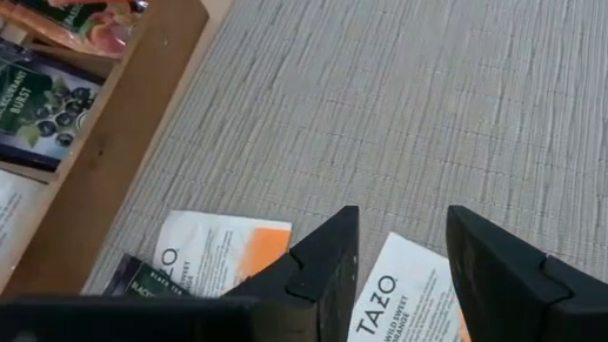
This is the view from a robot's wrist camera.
Operator: Left or right: where is the white-and-orange packet at (402, 313) relative to the jaws? Use a full sentence.
Robot: Aligning the TCP with the white-and-orange packet at (402, 313) requires a shift to the right.
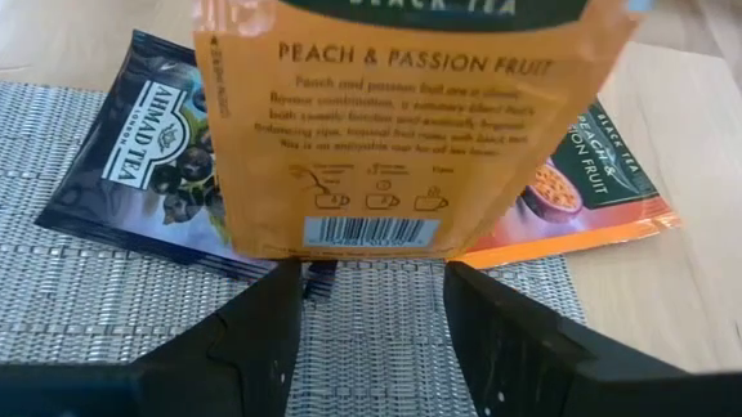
Operator: Left or right: where is the dark blue-black tea packet at (156, 164) relative to the jaws? Use a full sentence.
Robot: Aligning the TCP with the dark blue-black tea packet at (156, 164) requires a shift to the left.
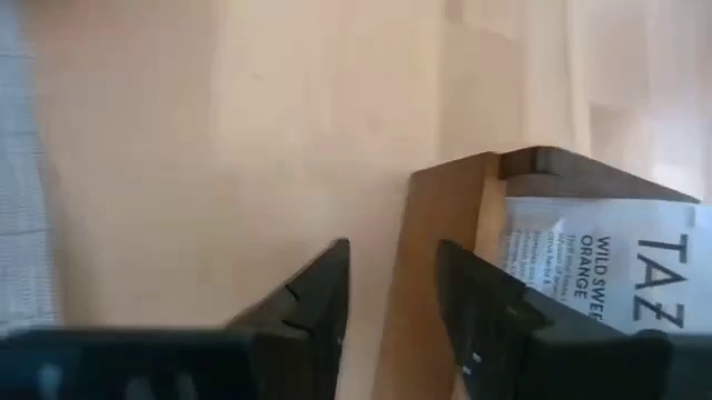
Operator: Left or right: where is the tray at (445, 222) relative to the jaws? Use a full sentence.
Robot: Aligning the TCP with the tray at (445, 222) requires a shift to the right.
